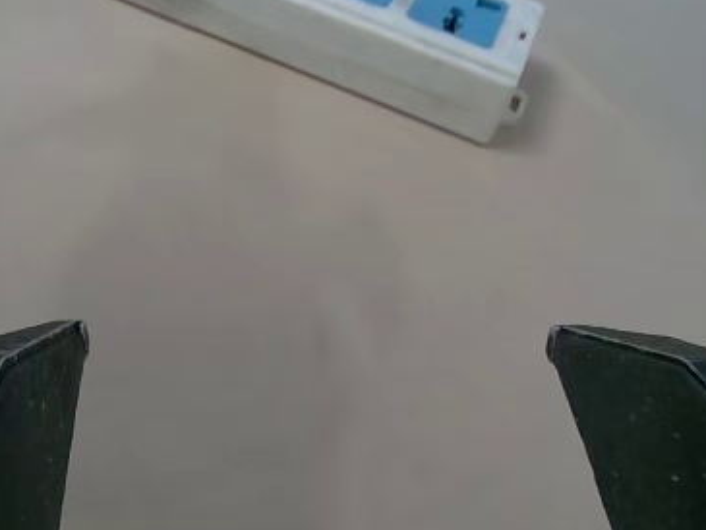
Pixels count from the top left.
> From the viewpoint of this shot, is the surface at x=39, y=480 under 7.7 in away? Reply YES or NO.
YES
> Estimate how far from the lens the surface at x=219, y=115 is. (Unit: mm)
294 mm or so.
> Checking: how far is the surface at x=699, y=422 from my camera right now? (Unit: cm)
Its depth is about 7.6 cm.
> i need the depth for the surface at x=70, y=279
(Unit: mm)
The depth is 235 mm.
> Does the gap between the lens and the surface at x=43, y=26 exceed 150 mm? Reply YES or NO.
YES
